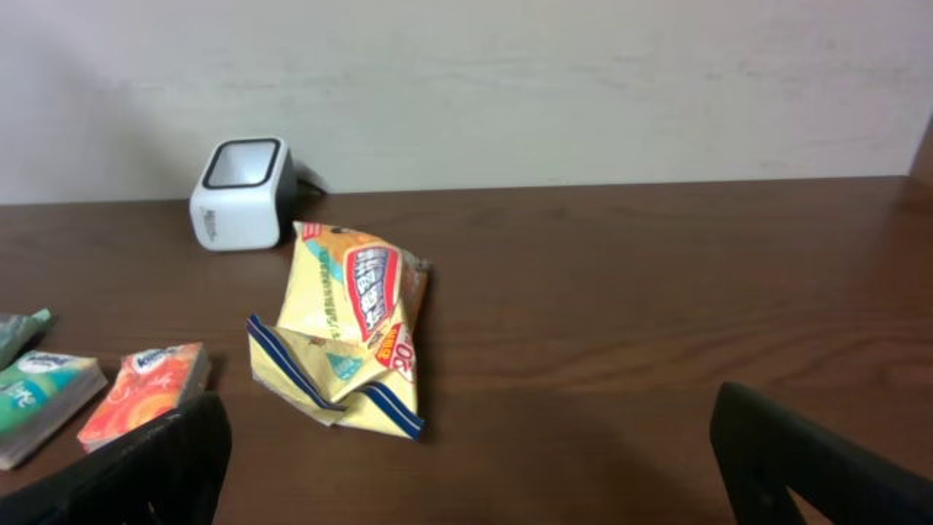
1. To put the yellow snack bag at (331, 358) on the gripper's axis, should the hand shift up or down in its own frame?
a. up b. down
b
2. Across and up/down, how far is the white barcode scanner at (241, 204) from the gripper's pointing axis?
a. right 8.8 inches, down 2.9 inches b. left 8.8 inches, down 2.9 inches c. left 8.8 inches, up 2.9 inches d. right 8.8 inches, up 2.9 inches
b
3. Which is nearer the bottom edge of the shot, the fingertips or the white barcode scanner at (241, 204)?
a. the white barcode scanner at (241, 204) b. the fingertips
b
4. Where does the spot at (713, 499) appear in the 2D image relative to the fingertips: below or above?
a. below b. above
a
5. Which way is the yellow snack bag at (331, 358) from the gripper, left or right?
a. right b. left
b
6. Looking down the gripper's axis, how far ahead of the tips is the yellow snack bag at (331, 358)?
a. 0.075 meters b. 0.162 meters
b
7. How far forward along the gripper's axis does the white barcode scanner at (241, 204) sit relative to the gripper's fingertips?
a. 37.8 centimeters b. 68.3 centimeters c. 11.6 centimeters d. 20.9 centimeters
a
